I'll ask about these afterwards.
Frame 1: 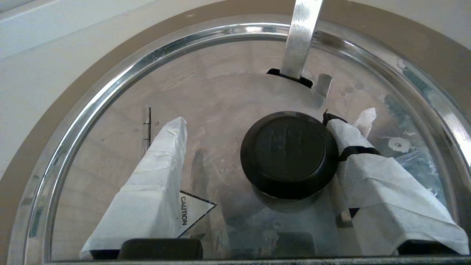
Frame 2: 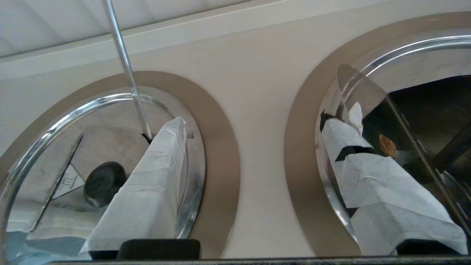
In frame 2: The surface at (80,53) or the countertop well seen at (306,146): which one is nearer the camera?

The countertop well seen at (306,146) is in front.

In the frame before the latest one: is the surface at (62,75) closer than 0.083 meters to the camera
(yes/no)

No.

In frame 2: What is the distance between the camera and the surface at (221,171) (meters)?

0.221 meters or so.

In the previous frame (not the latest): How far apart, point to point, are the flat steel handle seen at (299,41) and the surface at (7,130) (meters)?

About 0.224 meters apart.

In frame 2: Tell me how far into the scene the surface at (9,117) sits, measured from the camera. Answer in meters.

It's about 0.332 meters away.

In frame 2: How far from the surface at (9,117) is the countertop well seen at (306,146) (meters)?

Somewhere around 0.403 meters.

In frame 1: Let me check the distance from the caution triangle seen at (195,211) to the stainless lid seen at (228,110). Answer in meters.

0.061 meters or so.

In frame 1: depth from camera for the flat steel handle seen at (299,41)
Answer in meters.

That's 0.140 meters.

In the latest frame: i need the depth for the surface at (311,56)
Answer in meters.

Close to 0.263 meters.

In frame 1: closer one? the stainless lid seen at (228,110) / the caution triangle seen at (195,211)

The caution triangle is nearer.

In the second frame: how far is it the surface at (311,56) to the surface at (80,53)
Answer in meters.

The distance is about 0.317 meters.

